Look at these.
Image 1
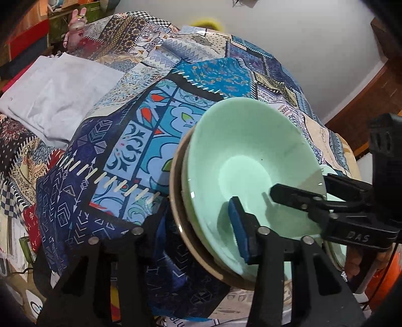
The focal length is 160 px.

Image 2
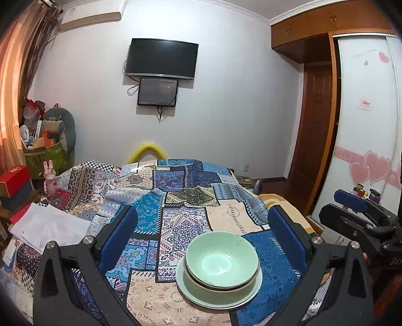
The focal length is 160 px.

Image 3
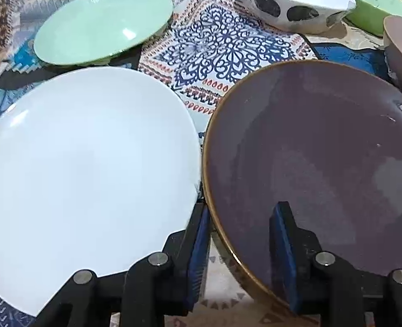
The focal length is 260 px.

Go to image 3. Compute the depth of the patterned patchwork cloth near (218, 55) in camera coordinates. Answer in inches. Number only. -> 8.3
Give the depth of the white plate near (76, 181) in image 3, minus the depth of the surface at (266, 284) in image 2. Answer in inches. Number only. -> -4.3
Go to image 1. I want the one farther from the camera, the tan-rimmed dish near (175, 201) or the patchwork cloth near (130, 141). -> patchwork cloth
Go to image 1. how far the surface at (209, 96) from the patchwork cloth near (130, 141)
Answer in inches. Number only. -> 6.0
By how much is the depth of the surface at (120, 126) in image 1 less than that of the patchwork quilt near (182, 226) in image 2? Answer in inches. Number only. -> 13.1
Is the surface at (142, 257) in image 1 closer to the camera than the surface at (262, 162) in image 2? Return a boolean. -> True
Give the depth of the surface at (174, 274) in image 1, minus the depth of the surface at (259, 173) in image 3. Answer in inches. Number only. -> -1.8
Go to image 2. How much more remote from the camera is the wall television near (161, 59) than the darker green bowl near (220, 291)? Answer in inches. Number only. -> 43.9
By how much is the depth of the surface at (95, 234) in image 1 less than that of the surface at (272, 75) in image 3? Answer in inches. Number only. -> 3.1
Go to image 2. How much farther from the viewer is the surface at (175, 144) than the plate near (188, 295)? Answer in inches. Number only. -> 59.8
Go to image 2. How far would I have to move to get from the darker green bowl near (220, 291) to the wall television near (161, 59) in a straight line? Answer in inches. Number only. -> 69.0
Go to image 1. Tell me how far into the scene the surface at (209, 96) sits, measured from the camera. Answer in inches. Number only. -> 9.2
